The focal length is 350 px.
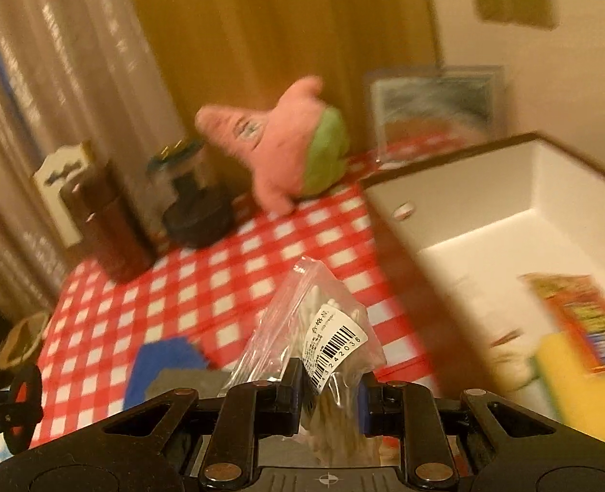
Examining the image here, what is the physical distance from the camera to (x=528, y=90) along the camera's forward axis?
16.23 inches

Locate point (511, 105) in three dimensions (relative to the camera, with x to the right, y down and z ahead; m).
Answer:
(0.321, -0.229, 0.464)

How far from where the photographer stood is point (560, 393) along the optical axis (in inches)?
7.72

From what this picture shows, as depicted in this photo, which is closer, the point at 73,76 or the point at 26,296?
the point at 73,76

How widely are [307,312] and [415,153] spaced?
1.535 ft

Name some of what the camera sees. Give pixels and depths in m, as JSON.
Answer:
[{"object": "brown box", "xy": [498, 199], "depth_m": 0.400}, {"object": "orange packet", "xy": [589, 324], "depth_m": 0.229}, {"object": "blue towel", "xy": [160, 363], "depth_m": 0.365}, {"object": "yellow sponge", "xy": [589, 392], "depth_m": 0.183}]

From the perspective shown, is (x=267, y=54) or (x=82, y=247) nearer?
(x=267, y=54)

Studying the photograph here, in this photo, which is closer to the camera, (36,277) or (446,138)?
(446,138)

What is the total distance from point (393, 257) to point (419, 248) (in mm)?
119

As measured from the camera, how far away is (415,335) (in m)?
0.33

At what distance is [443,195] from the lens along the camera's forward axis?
0.38 metres

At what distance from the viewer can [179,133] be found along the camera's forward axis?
136.2cm

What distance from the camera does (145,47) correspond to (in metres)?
1.14

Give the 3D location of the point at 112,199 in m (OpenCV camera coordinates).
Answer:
(-0.303, -0.079, 0.513)

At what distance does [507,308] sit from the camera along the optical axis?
31.6cm

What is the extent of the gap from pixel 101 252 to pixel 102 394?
9.81 inches

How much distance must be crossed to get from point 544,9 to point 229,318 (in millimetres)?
565

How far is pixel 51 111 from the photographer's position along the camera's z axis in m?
1.17
